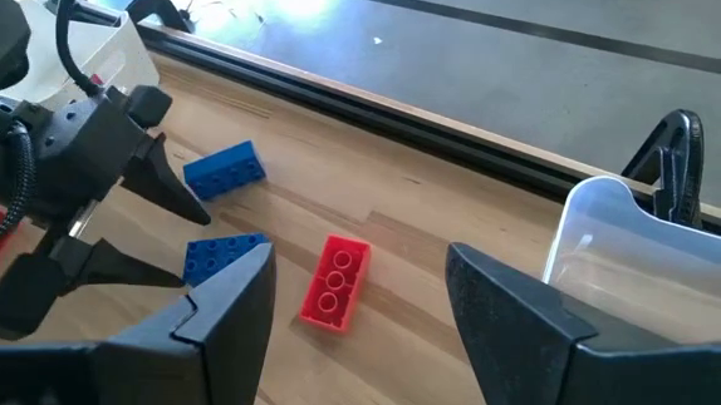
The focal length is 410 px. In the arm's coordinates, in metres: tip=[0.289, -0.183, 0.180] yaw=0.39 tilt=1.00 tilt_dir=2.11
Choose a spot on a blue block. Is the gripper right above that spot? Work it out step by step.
Blue block: at (227, 169)
Where the gripper would land: (408, 387)
Offset right in the picture ≈ -0.134 m
Offset up in the picture ≈ 0.169 m
Picture right, in the arm's axes = (cos(yaw), sin(yaw)) = (cos(0.39), sin(0.39)) = (0.925, 0.380)
Picture up, in the arm's axes = (-sin(yaw), cos(yaw)) = (-0.380, 0.925)
Move = offset right × picture right + offset up × picture up = -0.134 × (0.925, 0.380) + 0.169 × (-0.380, 0.925) = (-0.188, 0.105) m
Goal = tip + move = (0.289, -0.183) + (-0.188, 0.105) = (0.101, -0.078) m
Length of the move = √((-0.188)² + 0.105²) = 0.215 m
Lined up (within 0.02 m)? 0.215 ≥ 0.02, so no
